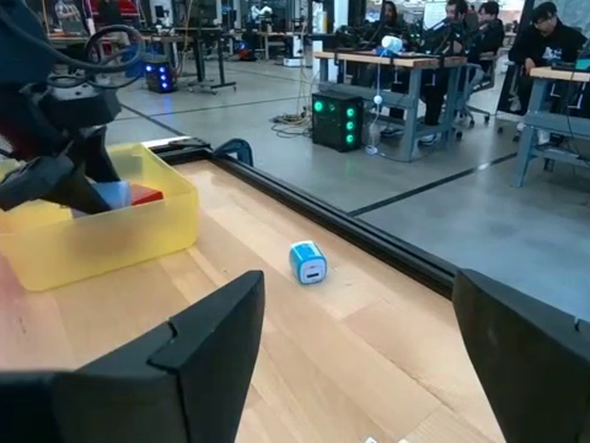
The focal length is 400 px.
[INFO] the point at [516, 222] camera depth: 2253 mm
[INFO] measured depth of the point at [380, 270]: 412 mm
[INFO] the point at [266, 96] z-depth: 5205 mm
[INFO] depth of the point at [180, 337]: 69 mm
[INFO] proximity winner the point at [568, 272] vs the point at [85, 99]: the point at [85, 99]
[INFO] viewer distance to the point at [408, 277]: 398 mm
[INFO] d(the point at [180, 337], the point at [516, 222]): 2557 mm
